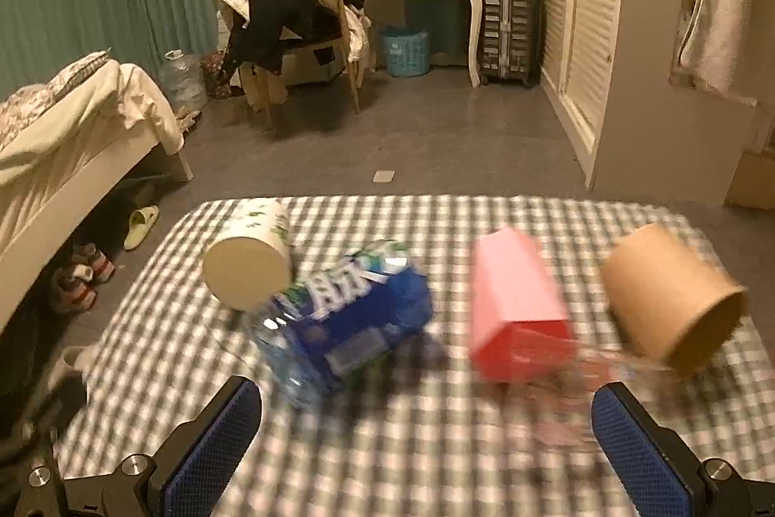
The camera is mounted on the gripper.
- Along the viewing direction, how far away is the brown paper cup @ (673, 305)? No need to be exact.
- The camera is 21 cm from the brown paper cup @ (673, 305).
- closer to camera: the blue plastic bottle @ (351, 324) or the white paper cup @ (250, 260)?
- The blue plastic bottle.
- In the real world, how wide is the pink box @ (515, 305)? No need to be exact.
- Something like 6 cm.
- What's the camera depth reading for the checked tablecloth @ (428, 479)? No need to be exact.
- It's 21 cm away.
